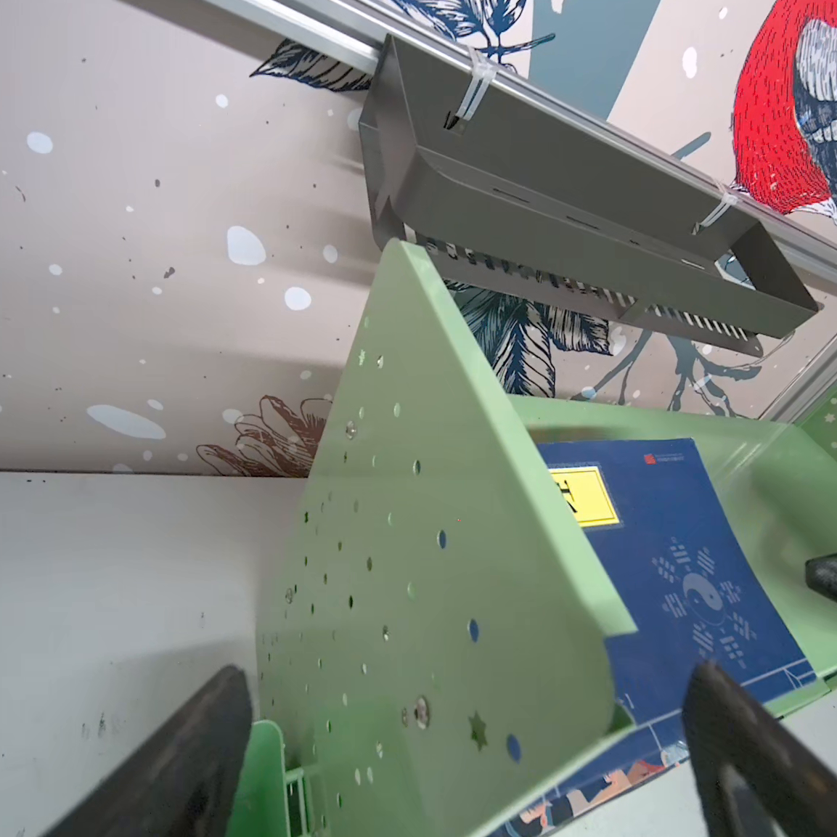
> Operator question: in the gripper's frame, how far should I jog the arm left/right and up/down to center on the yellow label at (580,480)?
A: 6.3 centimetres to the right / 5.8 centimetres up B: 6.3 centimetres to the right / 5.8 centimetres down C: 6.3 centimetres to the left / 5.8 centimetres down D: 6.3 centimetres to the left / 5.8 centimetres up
B
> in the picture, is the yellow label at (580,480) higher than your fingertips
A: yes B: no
A
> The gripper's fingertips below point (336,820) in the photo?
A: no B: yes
A
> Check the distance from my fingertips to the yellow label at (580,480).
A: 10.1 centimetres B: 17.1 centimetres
B
